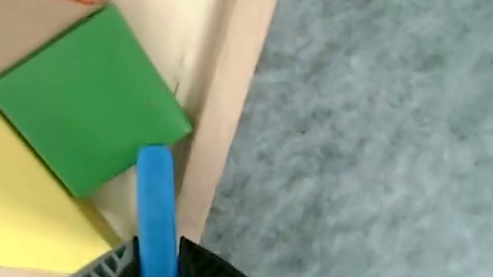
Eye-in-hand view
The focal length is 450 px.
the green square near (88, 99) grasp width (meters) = 0.032
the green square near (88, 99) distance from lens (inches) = 3.8
